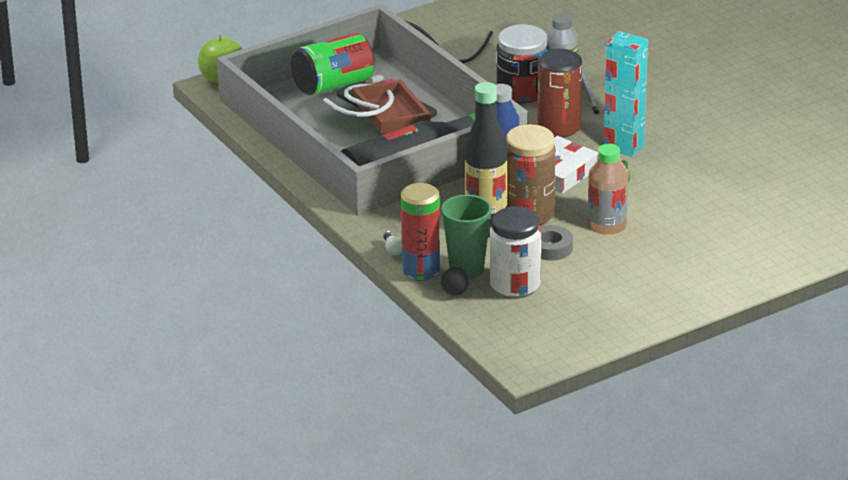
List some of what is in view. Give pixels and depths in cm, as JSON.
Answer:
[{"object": "can", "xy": [560, 92], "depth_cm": 422.6}]

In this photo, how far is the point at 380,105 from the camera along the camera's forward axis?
426.8 cm

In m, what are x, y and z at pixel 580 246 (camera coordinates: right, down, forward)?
(0.223, 0.009, 4.028)

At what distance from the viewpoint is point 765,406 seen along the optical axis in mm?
5227

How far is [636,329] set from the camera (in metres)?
3.857

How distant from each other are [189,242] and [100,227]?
0.638ft

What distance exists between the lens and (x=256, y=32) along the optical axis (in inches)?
252.70

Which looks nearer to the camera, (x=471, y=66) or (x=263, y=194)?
(x=471, y=66)

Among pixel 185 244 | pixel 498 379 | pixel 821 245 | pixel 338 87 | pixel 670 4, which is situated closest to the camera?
pixel 498 379

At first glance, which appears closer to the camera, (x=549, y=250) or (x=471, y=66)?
(x=549, y=250)

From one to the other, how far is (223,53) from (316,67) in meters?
0.193

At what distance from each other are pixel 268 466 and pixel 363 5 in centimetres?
171.4

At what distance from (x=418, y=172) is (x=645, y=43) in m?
0.383

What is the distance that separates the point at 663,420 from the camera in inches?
204.54

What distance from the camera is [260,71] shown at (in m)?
4.385

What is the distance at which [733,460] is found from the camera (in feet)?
16.713

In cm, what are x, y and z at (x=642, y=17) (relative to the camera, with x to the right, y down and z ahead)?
(35.4, -36.0, 458.0)

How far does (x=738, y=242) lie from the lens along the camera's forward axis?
13.227ft
